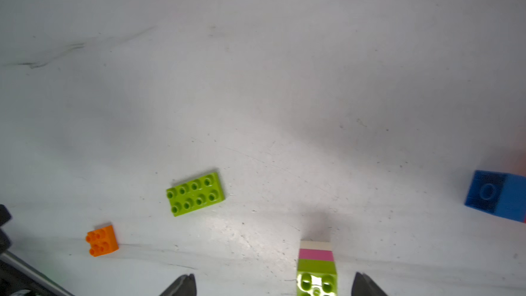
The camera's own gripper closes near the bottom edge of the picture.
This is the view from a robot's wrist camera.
Question: Approach-axis distance from fingertips to the pink brick at pixel (310, 254), please.
[A] 33 cm
[B] 12 cm
[C] 7 cm
[D] 20 cm
Answer: C

Question: Forward gap along the approach axis between gripper tips and the orange lego brick at pixel (100, 238)?
[A] 49 cm
[B] 12 cm
[C] 25 cm
Answer: B

Question: How far should I advance the hand so its fingertips are level with the little lime green plastic brick at pixel (199, 193)?
[A] 9 cm
[B] 6 cm
[C] 13 cm
Answer: C

Question: In this picture, the little lime green plastic brick at pixel (199, 193) is left of the gripper or right?
[A] left
[B] right
Answer: A

Question: What lateral offset separates the pink brick at pixel (310, 254) from the gripper's fingertips?
[A] 3 cm to the left
[B] 3 cm to the right
Answer: B

